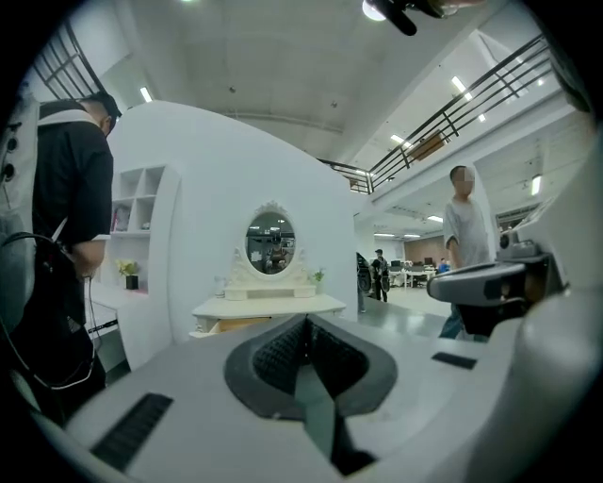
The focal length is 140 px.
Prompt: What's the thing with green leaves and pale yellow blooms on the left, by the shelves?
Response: It's a small potted plant or flower arrangement.

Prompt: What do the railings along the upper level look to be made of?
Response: Dark painted metal

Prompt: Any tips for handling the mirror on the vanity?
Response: Hold it by the frame or base, keep the gripper off the glass, and move it slowly so it doesn't tip.

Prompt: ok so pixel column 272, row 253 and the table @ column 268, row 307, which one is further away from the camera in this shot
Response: pixel column 272, row 253

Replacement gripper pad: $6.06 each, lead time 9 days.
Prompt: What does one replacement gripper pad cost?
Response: One replacement gripper pad costs $6.06.

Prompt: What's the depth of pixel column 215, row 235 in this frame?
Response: about 1.2 m

